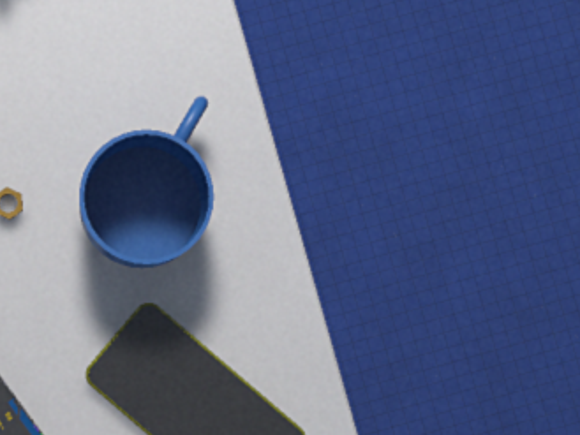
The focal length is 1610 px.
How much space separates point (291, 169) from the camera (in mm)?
1851

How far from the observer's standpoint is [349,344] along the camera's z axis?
1.847 meters

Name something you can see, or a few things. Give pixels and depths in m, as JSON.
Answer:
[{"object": "mug", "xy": [147, 194], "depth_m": 1.097}]

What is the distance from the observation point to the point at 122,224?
43.05 inches

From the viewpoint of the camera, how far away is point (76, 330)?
3.572ft

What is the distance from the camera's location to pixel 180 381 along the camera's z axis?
1087 millimetres

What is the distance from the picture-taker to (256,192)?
1111 millimetres

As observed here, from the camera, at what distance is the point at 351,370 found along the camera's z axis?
72.63 inches
